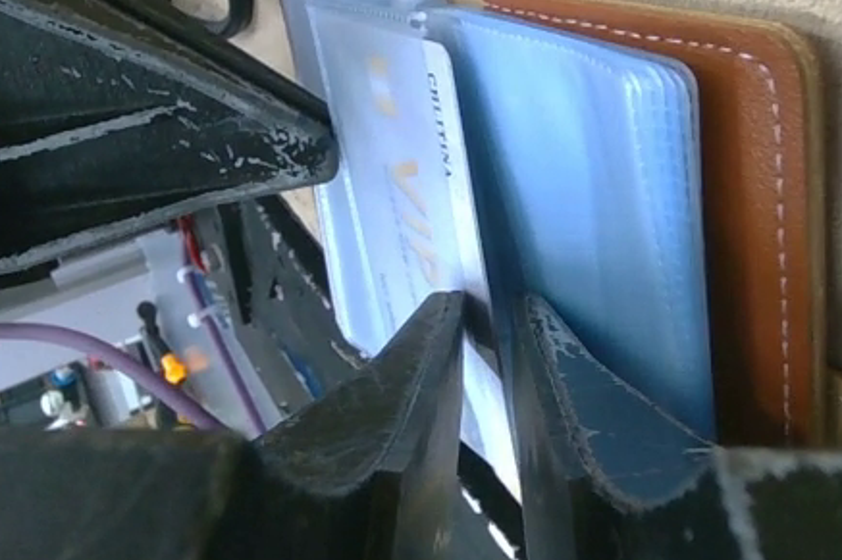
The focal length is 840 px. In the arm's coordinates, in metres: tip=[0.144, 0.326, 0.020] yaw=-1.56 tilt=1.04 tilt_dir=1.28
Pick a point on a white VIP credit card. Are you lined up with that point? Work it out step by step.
White VIP credit card: at (403, 226)
Where the gripper would land, going straight down: (484, 317)
Error right in the image ≈ -0.028 m
Error up in the image ≈ 0.003 m
Image right, in the arm's axes = (cos(yaw), sin(yaw)) = (cos(-1.56), sin(-1.56)) = (0.011, -1.000)
Image up, in the arm's axes = (-sin(yaw), cos(yaw)) = (1.000, 0.011)
Move = error right × image right + error up × image up = -0.028 × (0.011, -1.000) + 0.003 × (1.000, 0.011) = (0.003, 0.028) m
Target = tip + move = (0.144, 0.326) + (0.003, 0.028) = (0.147, 0.354) m
Distance to move = √(0.003² + 0.028²) = 0.028 m
Lined up (within 0.02 m)? 0.028 ≥ 0.02, so no
